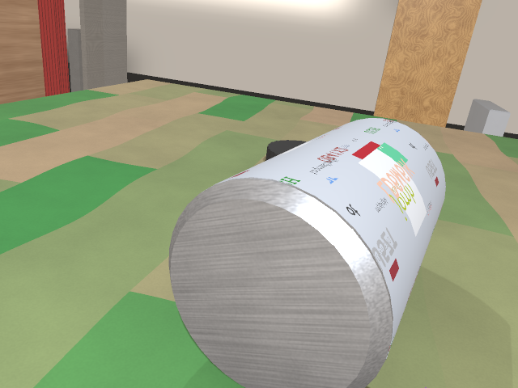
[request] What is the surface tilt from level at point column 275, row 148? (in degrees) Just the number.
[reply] 2
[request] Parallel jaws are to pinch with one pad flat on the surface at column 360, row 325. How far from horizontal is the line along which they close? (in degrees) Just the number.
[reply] 0
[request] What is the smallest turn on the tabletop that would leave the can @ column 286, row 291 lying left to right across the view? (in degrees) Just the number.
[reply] 61
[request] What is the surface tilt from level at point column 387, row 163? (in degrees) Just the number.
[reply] 27
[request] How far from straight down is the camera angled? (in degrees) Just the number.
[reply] 68
